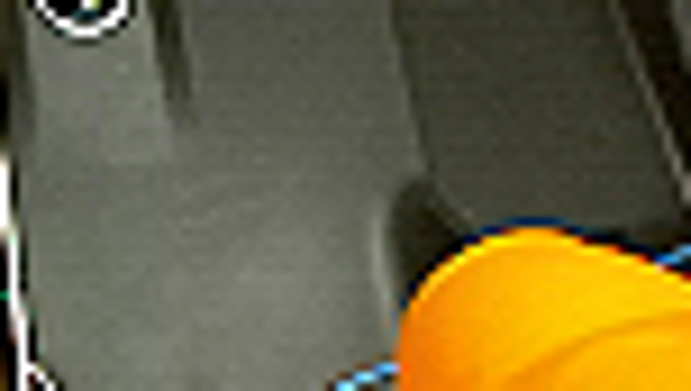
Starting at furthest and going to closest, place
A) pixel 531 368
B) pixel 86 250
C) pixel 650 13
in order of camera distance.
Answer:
pixel 650 13 → pixel 86 250 → pixel 531 368

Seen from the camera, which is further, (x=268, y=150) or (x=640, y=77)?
(x=640, y=77)

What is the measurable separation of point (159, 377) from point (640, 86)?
1.211 ft

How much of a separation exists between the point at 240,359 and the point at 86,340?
0.075m

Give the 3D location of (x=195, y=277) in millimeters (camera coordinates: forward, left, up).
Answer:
(407, 75, -41)

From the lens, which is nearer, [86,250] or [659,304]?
[659,304]

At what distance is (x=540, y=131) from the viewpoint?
0.531 meters

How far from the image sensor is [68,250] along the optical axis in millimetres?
395

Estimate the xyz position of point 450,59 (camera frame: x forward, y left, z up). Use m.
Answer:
(0.532, -0.065, 0.086)

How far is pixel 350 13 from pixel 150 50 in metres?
0.115

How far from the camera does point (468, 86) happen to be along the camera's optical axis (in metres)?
0.529

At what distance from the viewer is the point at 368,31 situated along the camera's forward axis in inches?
18.58

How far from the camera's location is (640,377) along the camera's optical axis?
0.137m

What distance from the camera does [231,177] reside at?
0.428 m

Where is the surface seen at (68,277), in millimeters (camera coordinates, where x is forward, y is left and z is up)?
(391, 135, -40)

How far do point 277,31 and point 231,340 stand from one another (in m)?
0.172

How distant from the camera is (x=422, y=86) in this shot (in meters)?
0.521

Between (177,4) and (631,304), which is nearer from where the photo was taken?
(631,304)

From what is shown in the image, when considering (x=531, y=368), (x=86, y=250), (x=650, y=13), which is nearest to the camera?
(x=531, y=368)

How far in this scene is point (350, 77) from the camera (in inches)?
18.14

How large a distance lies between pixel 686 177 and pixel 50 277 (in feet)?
1.290

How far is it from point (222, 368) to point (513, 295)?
0.835 feet

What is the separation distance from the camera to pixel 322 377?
16.05 inches
